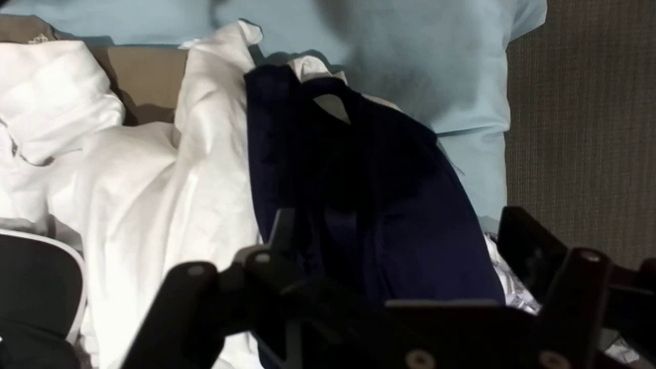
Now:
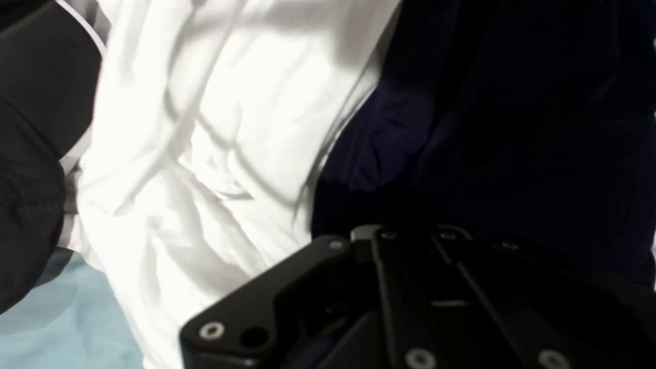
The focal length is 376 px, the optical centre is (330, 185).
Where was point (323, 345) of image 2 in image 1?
on the gripper
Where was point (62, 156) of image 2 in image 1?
[66, 335]
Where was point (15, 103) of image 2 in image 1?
[21, 319]
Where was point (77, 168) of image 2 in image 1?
[81, 336]
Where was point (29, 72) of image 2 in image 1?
[23, 292]
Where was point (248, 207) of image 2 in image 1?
hidden
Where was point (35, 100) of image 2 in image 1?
[34, 309]
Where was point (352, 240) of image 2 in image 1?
on the gripper
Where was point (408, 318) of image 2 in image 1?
on the gripper
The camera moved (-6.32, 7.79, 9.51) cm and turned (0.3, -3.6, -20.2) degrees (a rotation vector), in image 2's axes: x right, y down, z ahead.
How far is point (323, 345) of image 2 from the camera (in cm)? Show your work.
Same point in image 1: it moves with the camera, so can't triangulate
Depth by eye ≈ 11.3 cm
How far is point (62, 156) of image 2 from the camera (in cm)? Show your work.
Same point in image 1: (66, 335)
Lens distortion: small
Corrected for the turn = (66, 335) rotated by (-0.3, 3.6, 20.2) degrees = (65, 238)
Disparity in y = 238 − 156 = 82 px
Pixels from centre = 238 − 185 = 53 px
Depth = (focal length × move down − pixels from centre × move ahead) / disparity = (376 × 7.79 − 53 × 9.51) / 82 = (2929.04 − 504.03) / 82 = 2425.01 / 82 = 29.6 cm
